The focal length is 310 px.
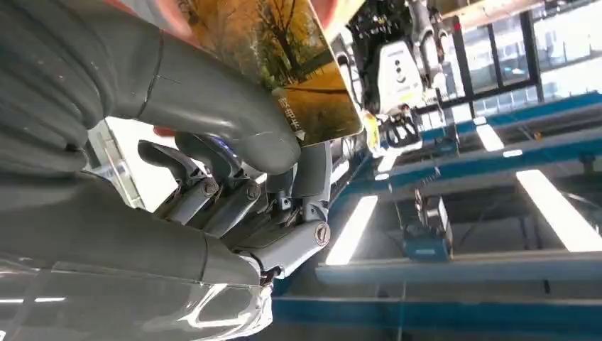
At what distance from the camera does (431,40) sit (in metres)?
1.891

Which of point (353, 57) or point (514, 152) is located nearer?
point (353, 57)

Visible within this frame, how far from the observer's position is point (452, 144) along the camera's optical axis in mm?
4143

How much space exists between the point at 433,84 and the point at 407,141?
1.277 feet

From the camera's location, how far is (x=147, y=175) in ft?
10.535

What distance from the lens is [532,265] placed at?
1991mm

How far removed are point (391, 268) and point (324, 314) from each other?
2.068 feet

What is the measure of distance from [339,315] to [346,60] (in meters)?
1.693

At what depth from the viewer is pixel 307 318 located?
2.252 metres

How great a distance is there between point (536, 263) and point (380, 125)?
135.6 cm

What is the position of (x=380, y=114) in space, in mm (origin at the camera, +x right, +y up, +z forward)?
(486, 360, 1874)

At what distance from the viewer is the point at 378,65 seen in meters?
1.770

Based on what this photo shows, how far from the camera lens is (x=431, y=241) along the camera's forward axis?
2.014 metres

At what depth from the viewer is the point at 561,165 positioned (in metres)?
3.605

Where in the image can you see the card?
(284, 64)

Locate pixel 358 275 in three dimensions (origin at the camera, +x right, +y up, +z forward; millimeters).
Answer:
(470, -852, 2534)

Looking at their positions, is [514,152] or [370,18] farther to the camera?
[514,152]

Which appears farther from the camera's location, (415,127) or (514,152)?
(514,152)
